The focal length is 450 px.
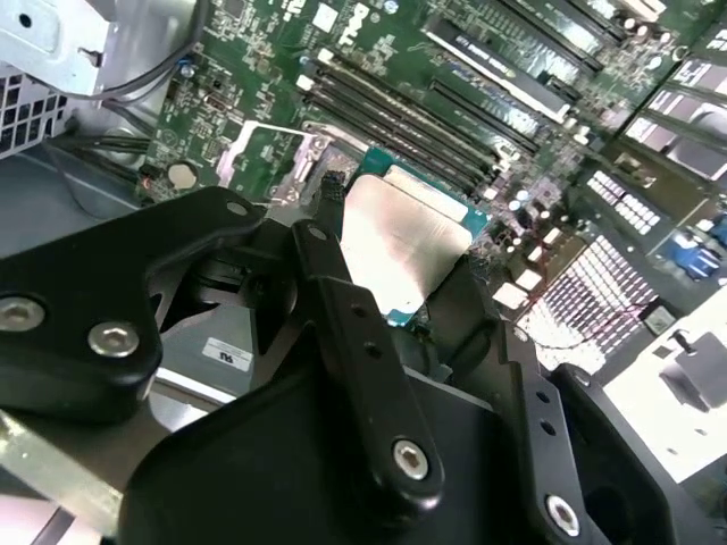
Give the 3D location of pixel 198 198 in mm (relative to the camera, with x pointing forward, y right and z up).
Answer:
(102, -37, 16)

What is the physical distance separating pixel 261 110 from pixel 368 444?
0.968 ft

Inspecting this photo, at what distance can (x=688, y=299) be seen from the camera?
21.9cm

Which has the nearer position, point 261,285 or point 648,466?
point 648,466

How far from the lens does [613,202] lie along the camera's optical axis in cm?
28.6

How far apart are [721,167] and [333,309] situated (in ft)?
1.127

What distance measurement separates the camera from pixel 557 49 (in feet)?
0.945

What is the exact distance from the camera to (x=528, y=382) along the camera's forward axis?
9.4cm

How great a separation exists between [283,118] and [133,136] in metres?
0.123

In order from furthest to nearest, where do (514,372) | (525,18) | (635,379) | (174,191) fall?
(174,191)
(525,18)
(635,379)
(514,372)

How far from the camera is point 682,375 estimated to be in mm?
436

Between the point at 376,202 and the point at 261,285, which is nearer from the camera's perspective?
the point at 261,285

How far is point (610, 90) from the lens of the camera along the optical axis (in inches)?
11.80

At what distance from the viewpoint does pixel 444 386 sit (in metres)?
0.091

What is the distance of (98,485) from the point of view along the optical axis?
55 millimetres

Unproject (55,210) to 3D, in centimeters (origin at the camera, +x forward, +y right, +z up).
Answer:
(30.1, -20.7, 4.0)

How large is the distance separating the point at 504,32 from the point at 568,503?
0.293m
